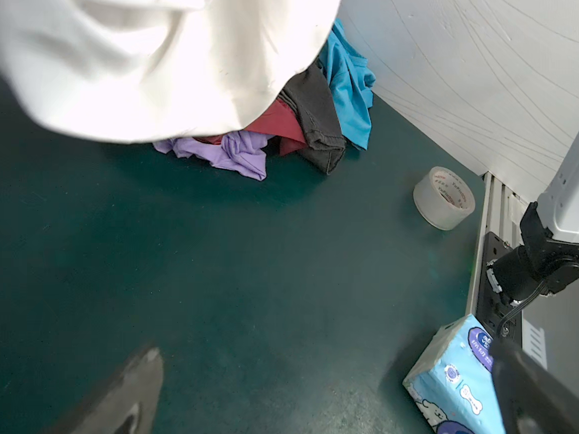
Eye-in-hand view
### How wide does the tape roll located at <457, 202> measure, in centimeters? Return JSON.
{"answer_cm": 9.1}

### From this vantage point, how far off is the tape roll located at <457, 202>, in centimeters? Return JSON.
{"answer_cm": 61.8}

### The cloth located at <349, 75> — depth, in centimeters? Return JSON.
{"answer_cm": 58.7}

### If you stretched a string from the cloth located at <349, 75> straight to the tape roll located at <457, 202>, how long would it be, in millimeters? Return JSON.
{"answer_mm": 290}

